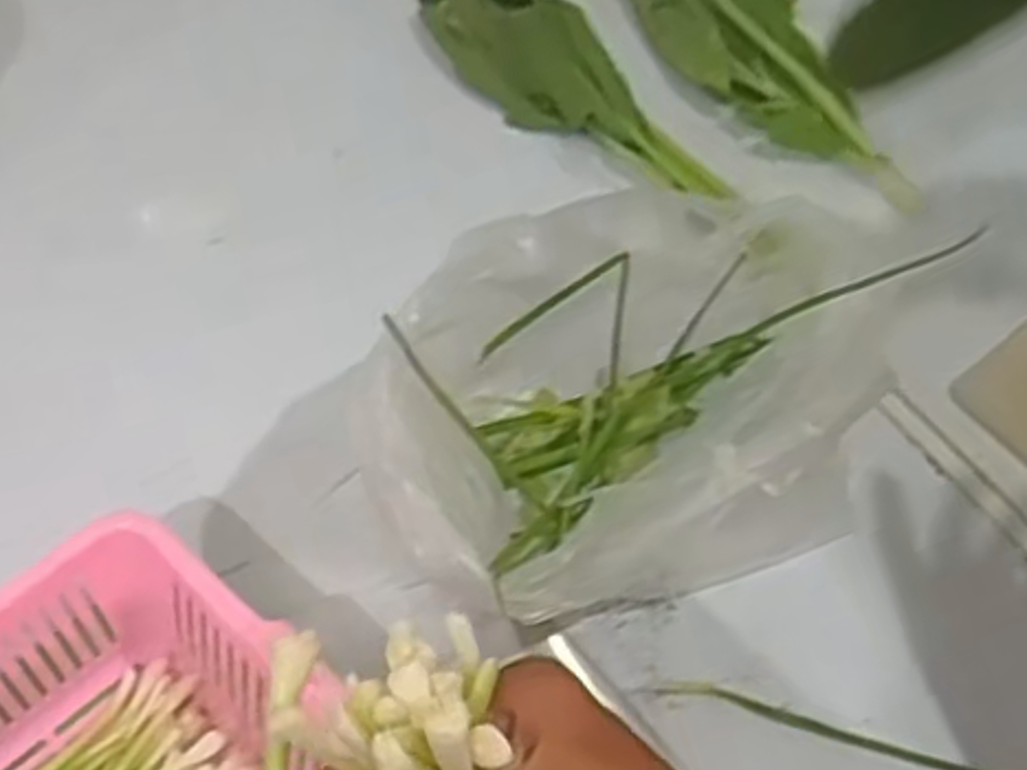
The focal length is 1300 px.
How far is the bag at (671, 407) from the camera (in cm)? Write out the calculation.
Edge pixels: (359, 388), (983, 230)
Physical span ~ 30.3 cm
Span in the image = sqrt((983 - 359)**2 + (388 - 230)**2) = 644 px
Distance = focal length * physical span / span in the image = 1300 * 30.3 / 644 = 61.2 cm
